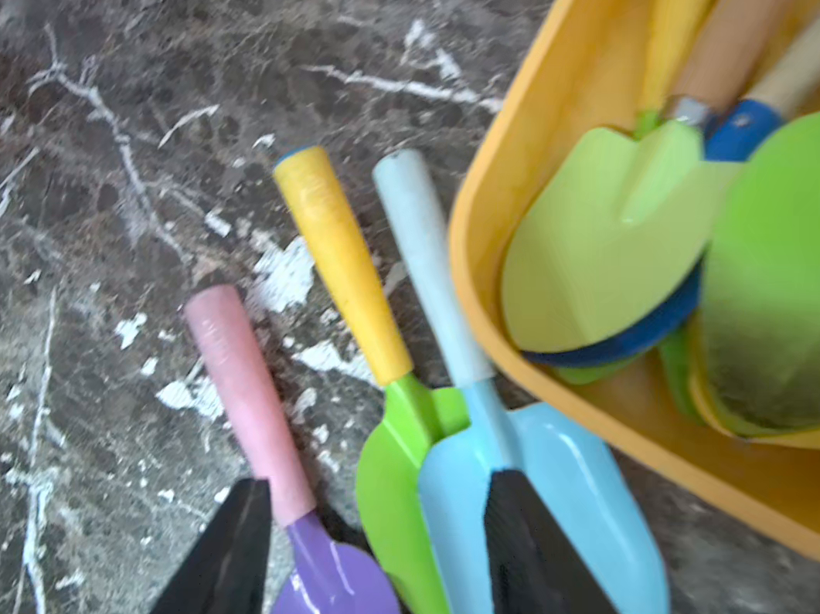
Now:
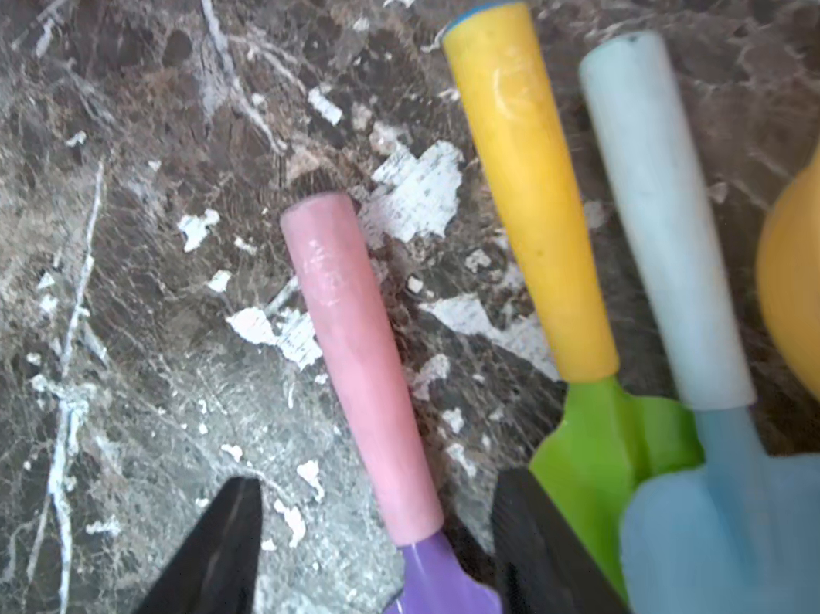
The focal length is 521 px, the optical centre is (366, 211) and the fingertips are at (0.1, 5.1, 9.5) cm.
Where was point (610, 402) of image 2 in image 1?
[405, 394]
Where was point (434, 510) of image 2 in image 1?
[307, 498]
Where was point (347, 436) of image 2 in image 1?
[248, 463]
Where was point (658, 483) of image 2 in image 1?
[444, 442]
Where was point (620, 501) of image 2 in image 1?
[421, 460]
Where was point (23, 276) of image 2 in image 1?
out of view
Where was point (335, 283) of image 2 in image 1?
[223, 347]
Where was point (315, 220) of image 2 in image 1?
[206, 305]
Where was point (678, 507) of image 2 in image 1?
[457, 455]
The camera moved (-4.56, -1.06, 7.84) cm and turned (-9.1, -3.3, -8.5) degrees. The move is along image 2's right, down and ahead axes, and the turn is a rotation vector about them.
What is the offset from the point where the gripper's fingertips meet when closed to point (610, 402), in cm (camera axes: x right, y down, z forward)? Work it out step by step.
Match in image 1: (405, 394)
Lens distortion: small
Corrected for the turn = (405, 394) rotated by (9.1, 3.3, 8.5) degrees = (412, 312)
Disparity in x = 412 - 610 = -198 px
Pixels from centre = 412 - 366 = 46 px
Depth = (focal length · move right - pixels from centre · move ahead) / disparity = (521 · (-4.56) - 46 · 7.84) / (-198) = (-2375.76 - 360.64) / (-198) = -2736.4 / (-198) = 13.8 cm
Right of the camera ≈ 6.5 cm
Down from the camera ≈ 4.7 cm
Offset = (right, down, depth) - fingertips = (6.5, 4.7, 13.8) - (0.1, 5.1, 9.5) = (6.4, -0.4, 4.3) cm
If I closed now, would that point be between the fingertips? no
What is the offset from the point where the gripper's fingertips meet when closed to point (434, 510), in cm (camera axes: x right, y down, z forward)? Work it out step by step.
Match in image 1: (307, 498)
Lens distortion: small
Corrected for the turn = (307, 498) rotated by (9.1, 3.3, 8.5) degrees = (307, 388)
Disparity in x = 307 - 434 = -127 px
Pixels from centre = 307 - 366 = -59 px
Depth = (focal length · move right - pixels from centre · move ahead) / disparity = (521 · (-4.56) - (-59) · 7.84) / (-127) = (-2375.76 - (-462.56)) / (-127) = -1913.2 / (-127) = 15.1 cm
Right of the camera ≈ 2.0 cm
Down from the camera ≈ 8.1 cm
Offset = (right, down, depth) - fingertips = (2.0, 8.1, 15.1) - (0.1, 5.1, 9.5) = (1.9, 3.0, 5.6) cm
If I closed now, would that point be between the fingertips? no
